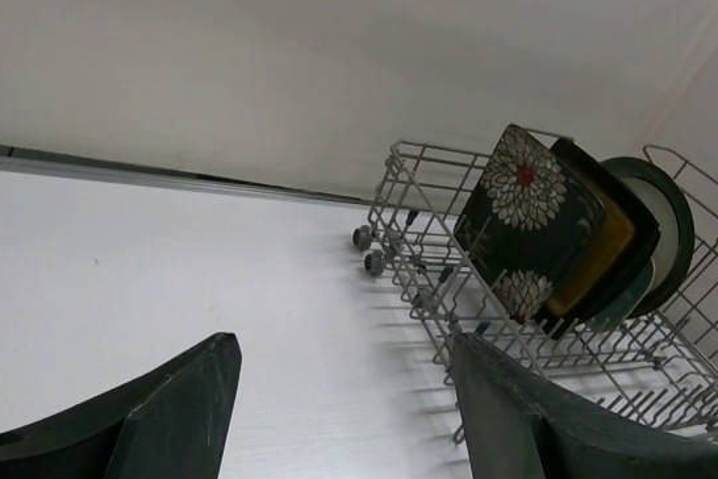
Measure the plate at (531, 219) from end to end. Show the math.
Real size ≈ 18.0 cm
Edges: (477, 270), (566, 168)
Size in pixels = √((566 - 477)² + (270 - 168)²) = 135 px
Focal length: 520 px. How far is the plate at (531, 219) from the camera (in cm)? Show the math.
Depth = focal length · real size / size in pixels = 520 · 18.0 / 135 = 69.3 cm
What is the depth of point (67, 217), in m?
0.581
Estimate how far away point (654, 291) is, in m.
0.639
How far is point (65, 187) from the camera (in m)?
0.616
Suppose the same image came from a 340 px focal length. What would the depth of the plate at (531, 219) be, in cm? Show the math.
Depth = focal length · real size / size in pixels = 340 · 18.0 / 135 = 45.3 cm
